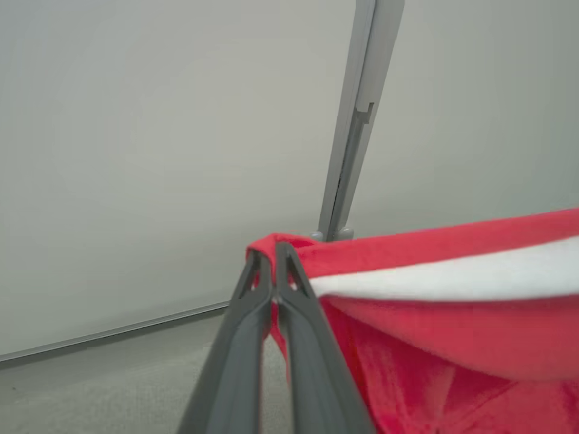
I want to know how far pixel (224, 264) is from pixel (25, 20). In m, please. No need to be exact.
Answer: Approximately 0.44 m.
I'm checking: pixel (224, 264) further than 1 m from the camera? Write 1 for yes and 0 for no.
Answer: 0
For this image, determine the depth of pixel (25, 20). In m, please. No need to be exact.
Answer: About 0.28 m from the camera.
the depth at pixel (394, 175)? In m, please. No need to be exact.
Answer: It's about 0.60 m away.
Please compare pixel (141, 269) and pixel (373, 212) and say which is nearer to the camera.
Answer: It's pixel (141, 269).
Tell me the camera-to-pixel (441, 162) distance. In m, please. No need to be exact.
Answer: I'd say 0.62 m.
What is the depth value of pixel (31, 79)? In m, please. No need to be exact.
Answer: It's about 0.31 m away.
